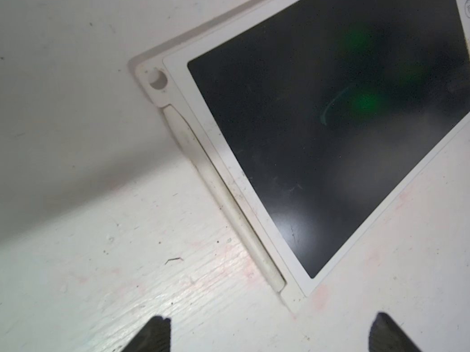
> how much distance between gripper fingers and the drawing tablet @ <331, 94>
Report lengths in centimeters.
13.4
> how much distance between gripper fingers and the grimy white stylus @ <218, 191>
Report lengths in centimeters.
8.0
